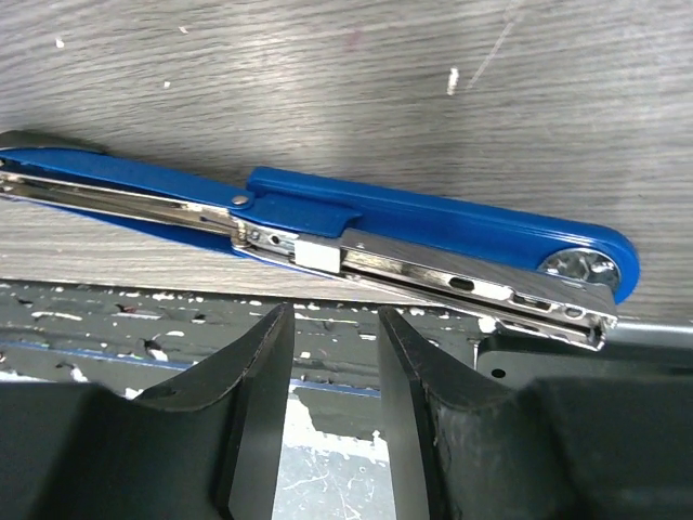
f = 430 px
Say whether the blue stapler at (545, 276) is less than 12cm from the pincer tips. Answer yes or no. yes
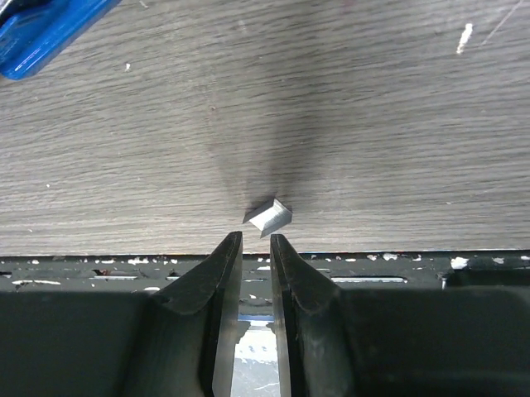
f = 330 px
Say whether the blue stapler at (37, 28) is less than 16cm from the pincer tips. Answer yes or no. yes
